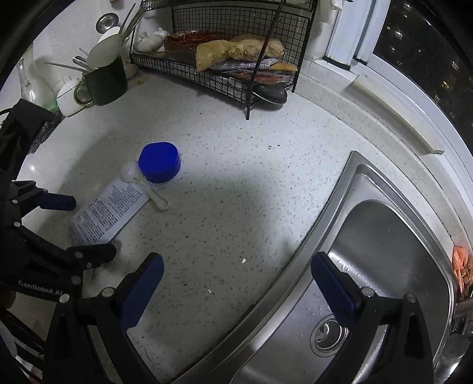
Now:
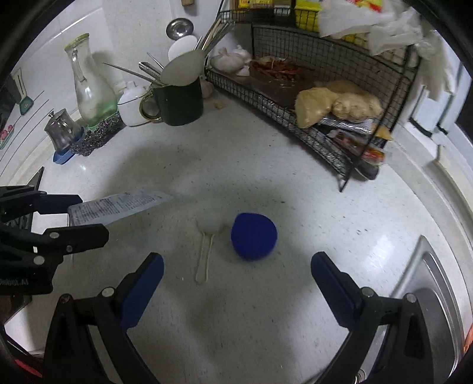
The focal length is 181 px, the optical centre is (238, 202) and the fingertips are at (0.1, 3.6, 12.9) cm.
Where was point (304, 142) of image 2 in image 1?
[209, 87]
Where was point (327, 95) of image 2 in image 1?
[222, 43]
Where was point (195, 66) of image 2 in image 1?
[113, 46]
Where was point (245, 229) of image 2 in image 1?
[150, 155]
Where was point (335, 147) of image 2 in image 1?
[236, 82]
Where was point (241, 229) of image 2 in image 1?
[146, 156]
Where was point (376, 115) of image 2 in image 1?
[278, 54]
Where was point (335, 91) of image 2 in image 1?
[234, 41]
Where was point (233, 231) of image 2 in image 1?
[142, 158]
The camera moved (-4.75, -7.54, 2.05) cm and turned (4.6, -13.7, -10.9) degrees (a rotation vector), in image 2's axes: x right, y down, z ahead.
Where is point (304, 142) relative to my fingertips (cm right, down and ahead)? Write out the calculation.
In image 1: (209, 87)
Lens distortion: too large to triangulate
Depth ~ 23.7 cm
Right of the camera ~ 9.6 cm
Down from the camera ~ -8.6 cm
From the fingertips = (right, down, depth) - fingertips = (9.6, -8.6, 23.7) - (0.1, 3.6, 12.9) = (9.5, -12.2, 10.8) cm
Between the fingers? no
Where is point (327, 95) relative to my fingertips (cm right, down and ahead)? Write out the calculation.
In image 1: (222, 43)
Lens distortion: too large to triangulate
Depth ~ 18.2 cm
Right of the camera ~ 11.5 cm
Down from the camera ~ -13.8 cm
From the fingertips = (right, down, depth) - fingertips = (11.5, -13.8, 18.2) - (0.1, 3.6, 12.9) = (11.4, -17.4, 5.3) cm
Between the fingers? no
